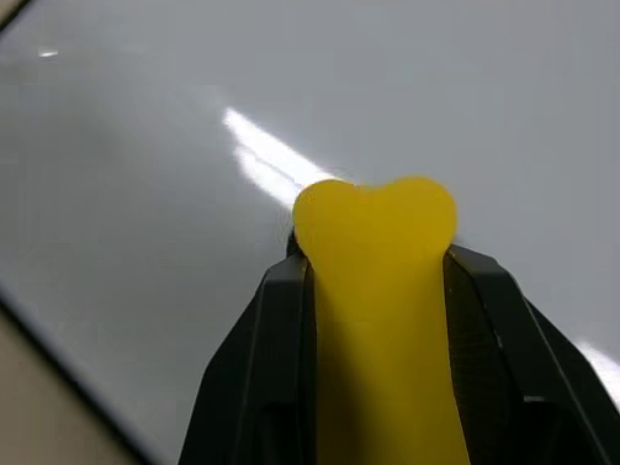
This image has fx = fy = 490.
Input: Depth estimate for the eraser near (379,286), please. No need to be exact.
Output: 94 mm
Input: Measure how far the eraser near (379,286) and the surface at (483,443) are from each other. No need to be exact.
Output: 33 mm
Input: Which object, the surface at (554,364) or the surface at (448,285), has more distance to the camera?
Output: The surface at (448,285)
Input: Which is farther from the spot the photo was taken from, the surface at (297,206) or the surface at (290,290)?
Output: The surface at (297,206)
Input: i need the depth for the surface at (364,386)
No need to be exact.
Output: 90 mm
